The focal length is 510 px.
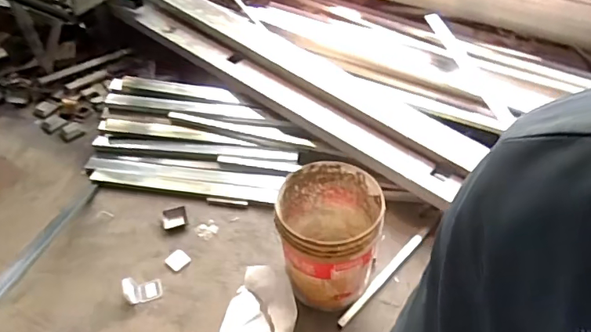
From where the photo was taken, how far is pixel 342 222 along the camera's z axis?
1.718m

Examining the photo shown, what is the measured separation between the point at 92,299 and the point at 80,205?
46.9 cm

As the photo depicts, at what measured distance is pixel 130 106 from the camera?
87.06 inches

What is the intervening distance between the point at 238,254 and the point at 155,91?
35.15 inches

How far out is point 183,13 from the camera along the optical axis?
8.134 ft

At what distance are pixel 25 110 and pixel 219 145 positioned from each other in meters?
1.120

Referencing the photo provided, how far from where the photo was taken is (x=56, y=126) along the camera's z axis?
2.382 metres

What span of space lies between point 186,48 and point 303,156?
2.936 feet

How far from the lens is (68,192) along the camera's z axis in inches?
80.57

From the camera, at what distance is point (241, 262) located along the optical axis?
1752 millimetres

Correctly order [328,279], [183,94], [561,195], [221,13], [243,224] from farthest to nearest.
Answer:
[221,13] > [183,94] > [243,224] > [328,279] > [561,195]

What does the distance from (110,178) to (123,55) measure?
79.9 cm

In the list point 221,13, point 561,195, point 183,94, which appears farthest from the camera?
point 221,13

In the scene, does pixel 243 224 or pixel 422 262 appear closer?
pixel 422 262

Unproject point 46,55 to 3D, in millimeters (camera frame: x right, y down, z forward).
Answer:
(-1284, -568, 2620)

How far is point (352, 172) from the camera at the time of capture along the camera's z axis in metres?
1.519

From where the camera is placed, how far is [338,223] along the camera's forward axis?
1.709 m

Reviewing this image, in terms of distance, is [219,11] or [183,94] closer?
[183,94]

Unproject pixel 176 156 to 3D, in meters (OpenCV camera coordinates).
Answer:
(-0.482, -0.040, 2.057)

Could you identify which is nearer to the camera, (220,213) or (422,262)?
(422,262)

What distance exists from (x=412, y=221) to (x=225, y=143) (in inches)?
31.74

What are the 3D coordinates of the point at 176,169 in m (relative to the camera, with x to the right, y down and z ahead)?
(-0.476, 0.014, 2.029)

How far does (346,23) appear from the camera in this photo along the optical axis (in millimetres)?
2498
